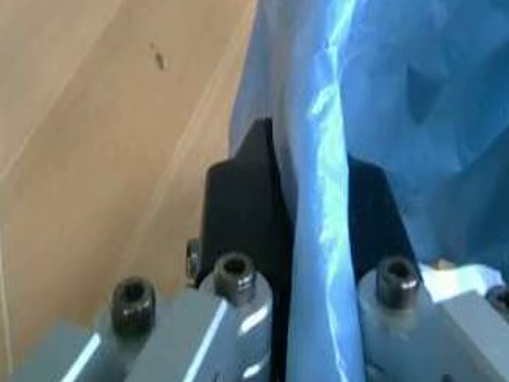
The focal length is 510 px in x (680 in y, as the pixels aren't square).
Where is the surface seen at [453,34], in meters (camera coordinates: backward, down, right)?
(-0.195, -0.045, 0.077)

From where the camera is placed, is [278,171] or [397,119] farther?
[397,119]

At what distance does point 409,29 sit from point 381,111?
30mm

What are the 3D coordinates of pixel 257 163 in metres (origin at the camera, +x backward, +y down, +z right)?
(-0.116, -0.005, 0.000)

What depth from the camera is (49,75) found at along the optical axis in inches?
21.84

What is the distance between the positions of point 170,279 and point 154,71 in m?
0.194

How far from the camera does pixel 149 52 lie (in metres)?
0.585

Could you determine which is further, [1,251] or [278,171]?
[1,251]

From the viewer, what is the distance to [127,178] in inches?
20.37

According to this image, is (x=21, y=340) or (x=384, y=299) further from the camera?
(x=21, y=340)

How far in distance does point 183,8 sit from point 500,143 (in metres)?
0.465

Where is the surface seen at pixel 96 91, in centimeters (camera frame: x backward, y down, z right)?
(-55.4, -8.3, -17.6)

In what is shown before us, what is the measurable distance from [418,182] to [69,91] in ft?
1.406

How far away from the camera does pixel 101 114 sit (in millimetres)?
543

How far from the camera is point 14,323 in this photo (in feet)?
1.467

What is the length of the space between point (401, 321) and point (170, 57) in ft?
1.733

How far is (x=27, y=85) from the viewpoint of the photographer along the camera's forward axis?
1.792 ft

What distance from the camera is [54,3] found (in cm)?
59.7

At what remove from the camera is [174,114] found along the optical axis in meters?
0.554

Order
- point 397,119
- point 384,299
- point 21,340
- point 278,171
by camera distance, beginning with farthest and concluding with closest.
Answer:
point 21,340 > point 397,119 > point 278,171 > point 384,299

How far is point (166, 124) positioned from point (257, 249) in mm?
464

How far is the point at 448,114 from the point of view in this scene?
0.219 metres

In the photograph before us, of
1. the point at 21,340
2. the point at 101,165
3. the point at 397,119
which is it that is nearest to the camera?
the point at 397,119
